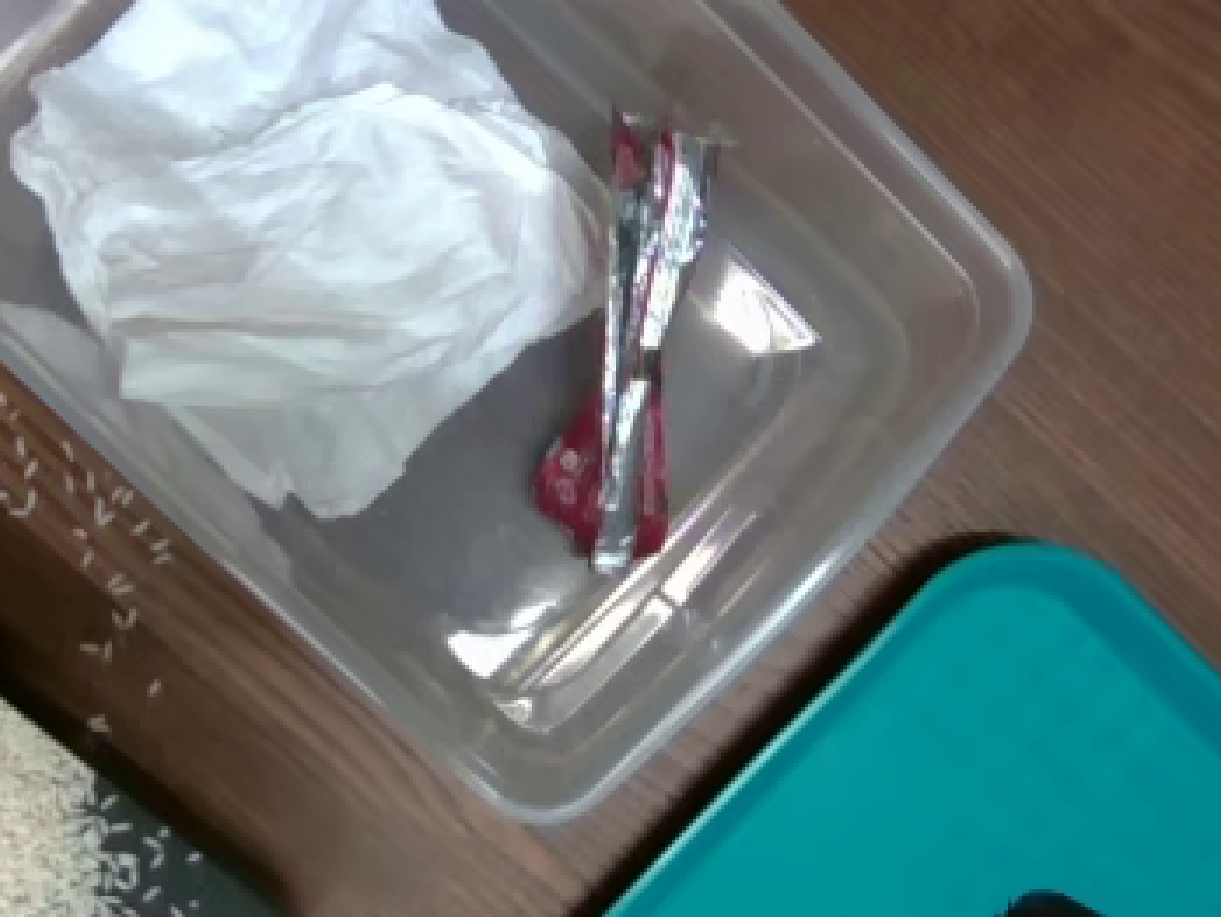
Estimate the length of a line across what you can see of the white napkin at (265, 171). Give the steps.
True span ≈ 15.6 cm
Edge pixels: (131, 8), (458, 405)
Span in pixels = √((458 − 131)² + (405 − 8)²) = 514 px
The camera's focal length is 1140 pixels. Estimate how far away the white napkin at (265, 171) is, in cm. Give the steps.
Depth = focal length × true span / span in pixels = 1140 × 15.6 / 514 = 34.6 cm
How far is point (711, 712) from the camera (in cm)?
38.1
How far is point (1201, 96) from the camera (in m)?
0.382
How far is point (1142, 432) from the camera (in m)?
0.386
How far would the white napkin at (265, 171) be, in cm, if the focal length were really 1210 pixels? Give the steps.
Depth = focal length × true span / span in pixels = 1210 × 15.6 / 514 = 36.7 cm
